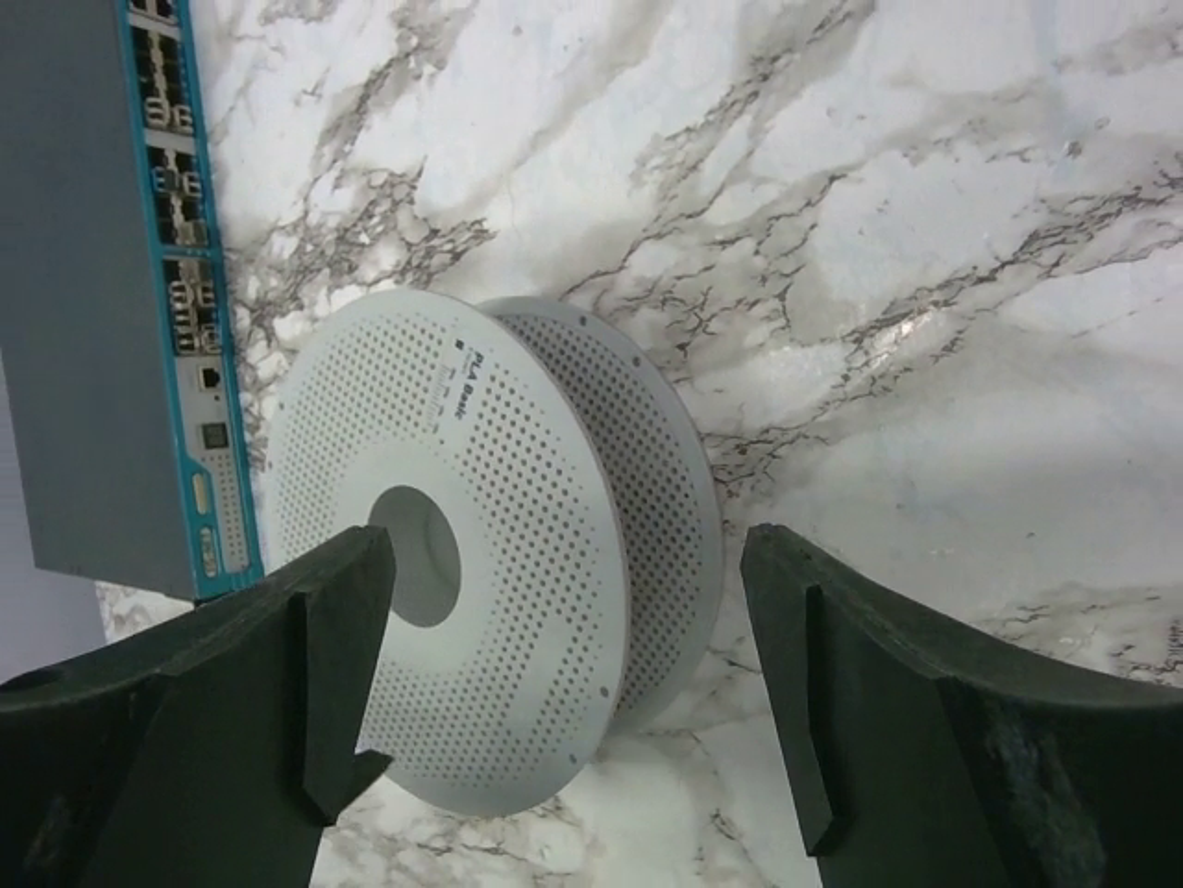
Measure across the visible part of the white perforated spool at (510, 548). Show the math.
Actual span ≈ 17.3 cm
Endpoints: (379, 293), (607, 737)
Apparent span = √((607 - 379)² + (737 - 293)²) = 499 px
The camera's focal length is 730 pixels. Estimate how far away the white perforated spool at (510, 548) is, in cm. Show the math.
Distance = focal length · actual span / apparent span = 730 · 17.3 / 499 = 25.3 cm
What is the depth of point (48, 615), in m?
0.661
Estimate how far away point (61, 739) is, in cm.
5.7
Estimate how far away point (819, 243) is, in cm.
23.6
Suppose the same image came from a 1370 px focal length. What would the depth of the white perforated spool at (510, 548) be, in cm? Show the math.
Distance = focal length · actual span / apparent span = 1370 · 17.3 / 499 = 47.5 cm
